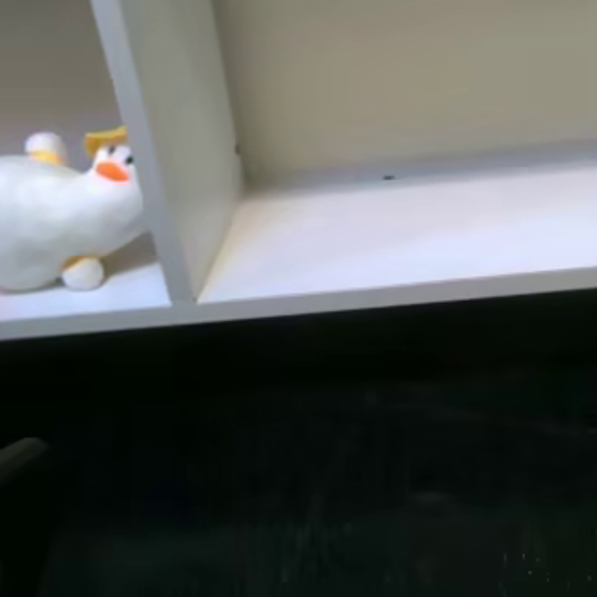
Would the white duck plush be right of centre in a horizontally flipped copy of this image? Yes
With the camera's leftward direction counted as positive, is the sideways correction the gripper needs to line up with the white duck plush negative or positive? Positive
